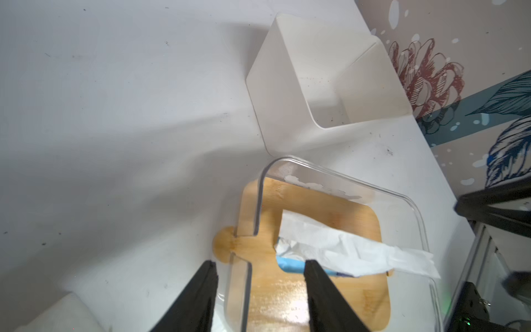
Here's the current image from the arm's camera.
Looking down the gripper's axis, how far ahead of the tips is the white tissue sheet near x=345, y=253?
2.1 centimeters

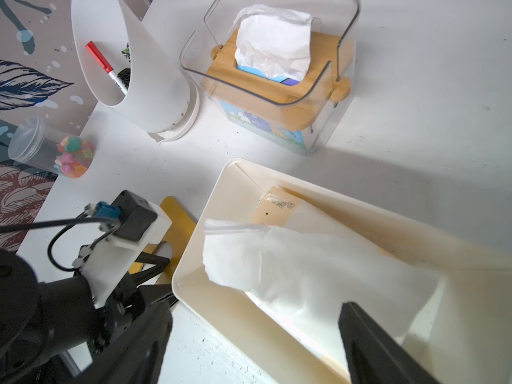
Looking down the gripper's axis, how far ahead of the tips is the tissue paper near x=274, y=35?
18.9 centimeters

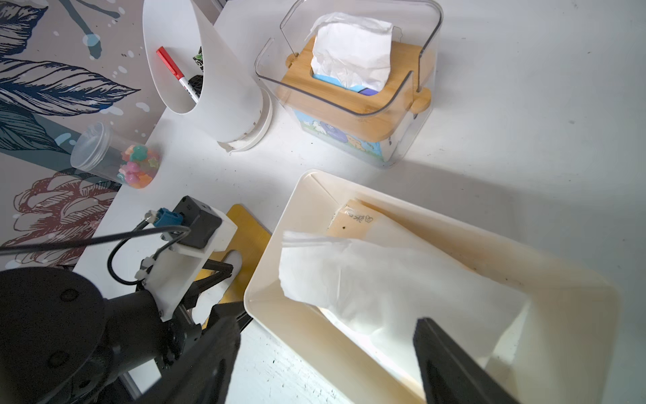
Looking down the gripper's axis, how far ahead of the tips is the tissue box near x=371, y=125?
17.3 centimeters

